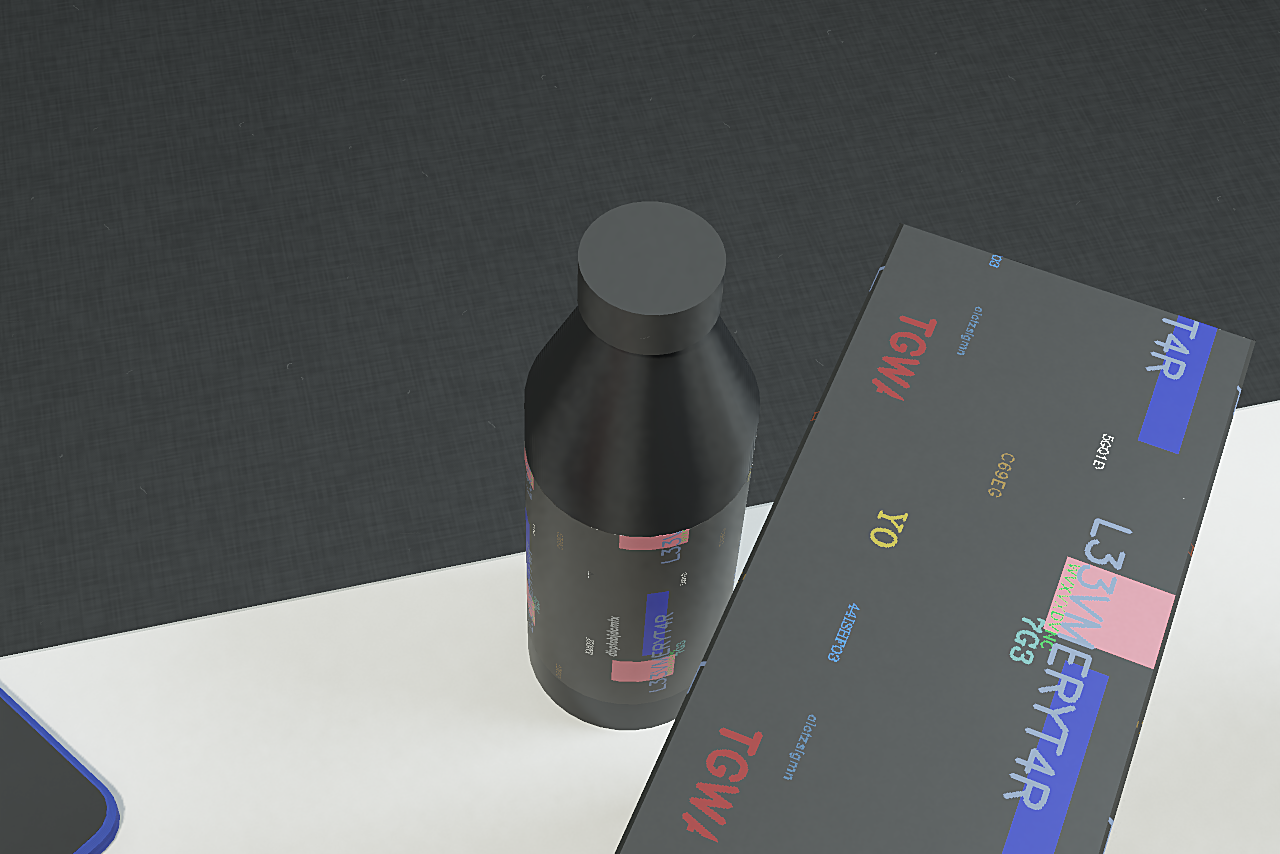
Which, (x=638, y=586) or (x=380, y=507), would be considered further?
(x=380, y=507)

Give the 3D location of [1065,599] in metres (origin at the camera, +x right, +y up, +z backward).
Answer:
(0.063, -0.026, -0.290)

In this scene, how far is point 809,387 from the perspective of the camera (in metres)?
1.39

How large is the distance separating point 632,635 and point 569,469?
64 mm

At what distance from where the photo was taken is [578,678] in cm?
49.4

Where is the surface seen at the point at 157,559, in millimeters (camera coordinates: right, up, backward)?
(-317, -87, -1285)

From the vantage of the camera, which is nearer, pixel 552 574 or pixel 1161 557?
pixel 1161 557

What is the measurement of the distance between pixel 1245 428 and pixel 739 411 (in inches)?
8.58

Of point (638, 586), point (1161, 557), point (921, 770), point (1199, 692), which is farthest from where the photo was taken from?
point (1199, 692)

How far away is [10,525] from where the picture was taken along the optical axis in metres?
1.30

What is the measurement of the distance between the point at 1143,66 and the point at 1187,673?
1150 mm

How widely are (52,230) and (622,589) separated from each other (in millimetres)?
1096

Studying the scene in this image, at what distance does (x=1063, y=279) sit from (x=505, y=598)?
0.797 ft

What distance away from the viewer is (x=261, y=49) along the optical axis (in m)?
1.56

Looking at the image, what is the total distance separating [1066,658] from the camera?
284 mm

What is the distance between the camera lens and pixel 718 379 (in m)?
0.41

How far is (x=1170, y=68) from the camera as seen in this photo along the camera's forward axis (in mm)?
1588

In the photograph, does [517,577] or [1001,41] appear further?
[1001,41]

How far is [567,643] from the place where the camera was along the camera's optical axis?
482 mm

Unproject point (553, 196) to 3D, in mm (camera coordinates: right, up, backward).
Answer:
(-66, 175, -1482)

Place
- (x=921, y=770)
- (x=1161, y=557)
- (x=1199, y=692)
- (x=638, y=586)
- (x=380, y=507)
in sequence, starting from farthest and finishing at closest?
(x=380, y=507)
(x=1199, y=692)
(x=638, y=586)
(x=1161, y=557)
(x=921, y=770)

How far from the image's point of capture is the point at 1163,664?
528mm

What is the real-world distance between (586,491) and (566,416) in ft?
0.06
